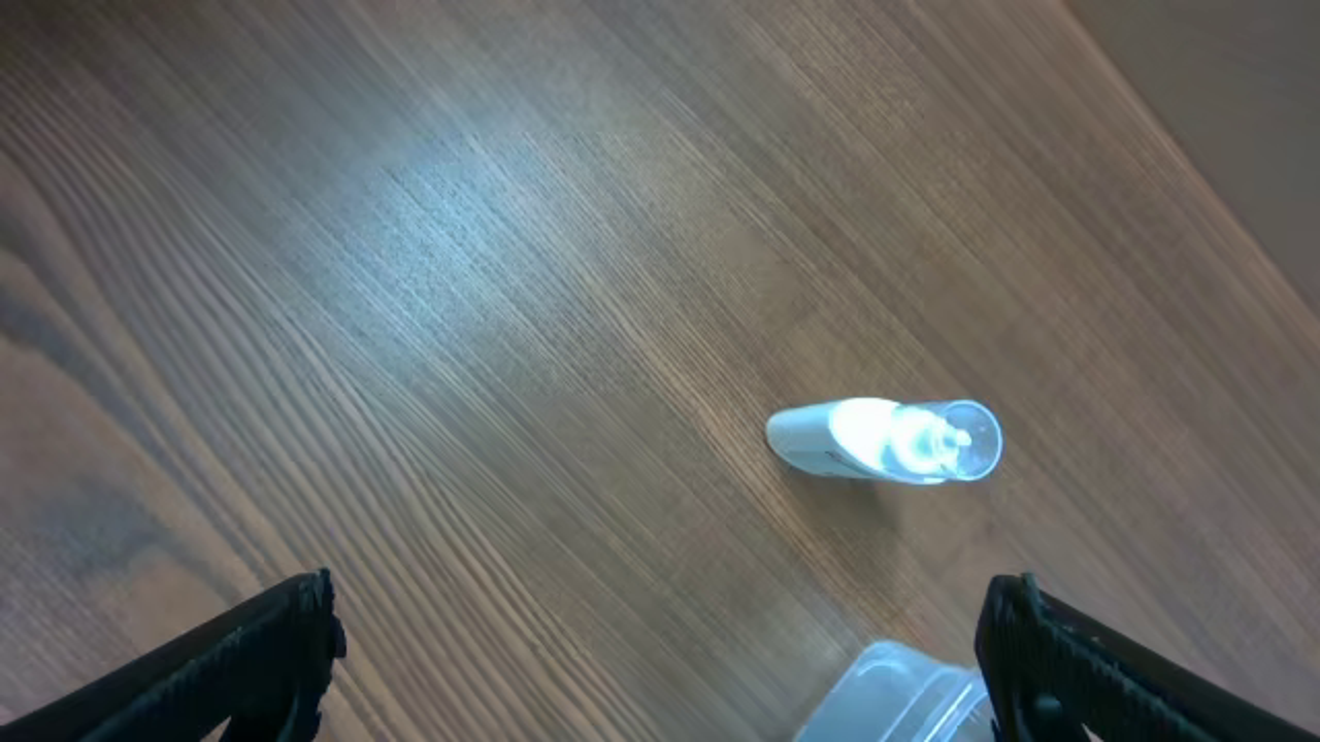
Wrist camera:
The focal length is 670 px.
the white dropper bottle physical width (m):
0.03
